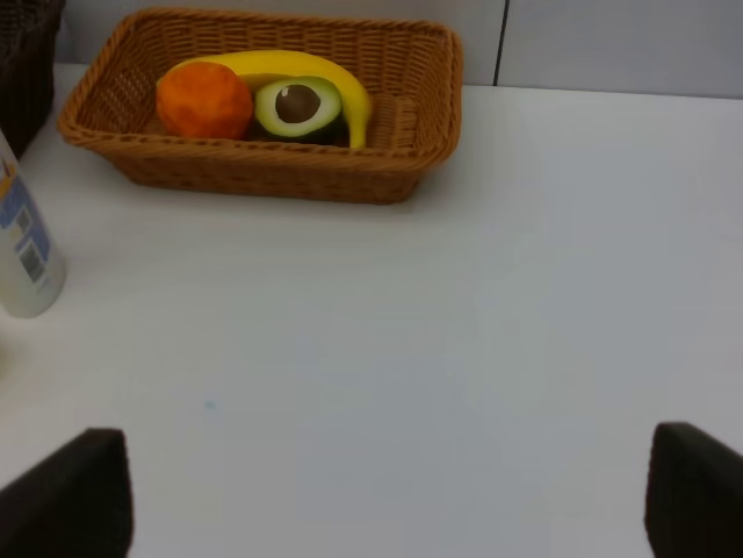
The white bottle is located 412 mm from the end effector's fingertips.
